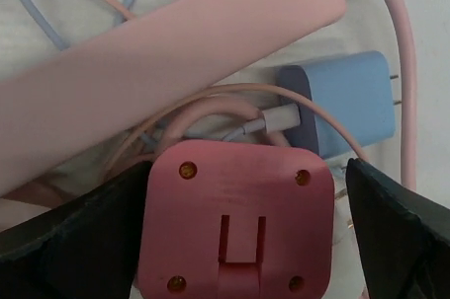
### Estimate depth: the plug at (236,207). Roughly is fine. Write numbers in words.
Four inches

